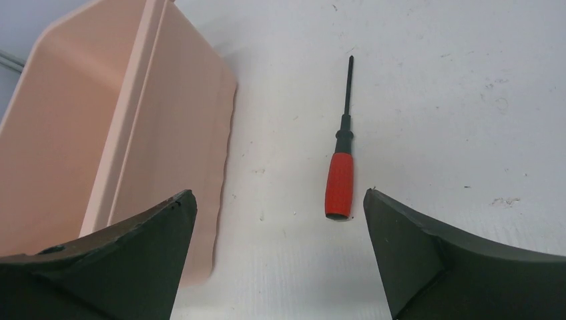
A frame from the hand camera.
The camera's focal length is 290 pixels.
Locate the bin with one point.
80,127
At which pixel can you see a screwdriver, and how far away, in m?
340,176, 0.243 meters
